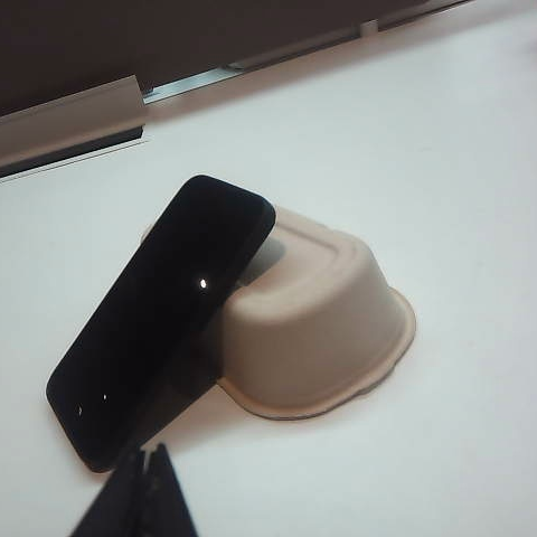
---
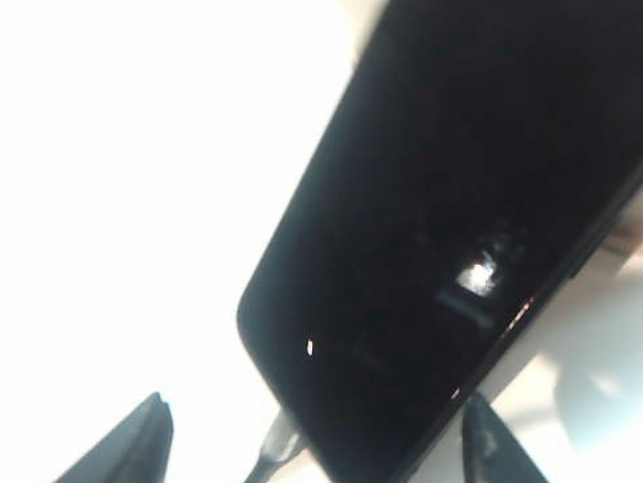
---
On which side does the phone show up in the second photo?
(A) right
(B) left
A
